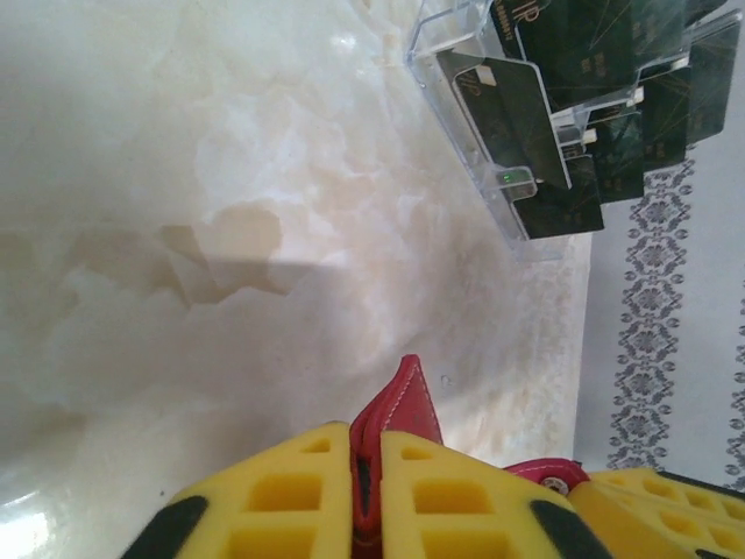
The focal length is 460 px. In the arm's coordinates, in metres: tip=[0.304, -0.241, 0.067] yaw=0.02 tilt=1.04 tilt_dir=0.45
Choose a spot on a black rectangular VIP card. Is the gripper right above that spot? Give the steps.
Black rectangular VIP card: at (554, 212)
Going straight down, the gripper lands at: (204, 401)
Offset right in the picture ≈ 0.246 m
Offset up in the picture ≈ 0.063 m
Picture right, in the arm's axes = (cos(yaw), sin(yaw)) = (cos(0.02), sin(0.02)) = (1.000, 0.020)
Picture up, in the arm's axes = (-sin(yaw), cos(yaw)) = (-0.020, 1.000)
Move = offset right × picture right + offset up × picture up = 0.246 × (1.000, 0.020) + 0.063 × (-0.020, 1.000) = (0.245, 0.068) m
New position = tip + move = (0.304, -0.241) + (0.245, 0.068) = (0.549, -0.173) m
Distance to move = √(0.245² + 0.068²) = 0.254 m
Lined up (within 0.02 m)? 0.254 ≥ 0.02, so no
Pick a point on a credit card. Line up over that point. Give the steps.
Credit card: at (715, 41)
Going straight down, the gripper lands at: (204, 401)
Offset right in the picture ≈ 0.231 m
Offset up in the picture ≈ 0.148 m
Picture right, in the arm's axes = (cos(yaw), sin(yaw)) = (cos(0.02), sin(0.02)) = (1.000, 0.020)
Picture up, in the arm's axes = (-sin(yaw), cos(yaw)) = (-0.020, 1.000)
Move = offset right × picture right + offset up × picture up = 0.231 × (1.000, 0.020) + 0.148 × (-0.020, 1.000) = (0.228, 0.153) m
New position = tip + move = (0.304, -0.241) + (0.228, 0.153) = (0.532, -0.088) m
Distance to move = √(0.228² + 0.153²) = 0.275 m
Lined up to begin with (within 0.02 m)? 0.275 ≥ 0.02, so no
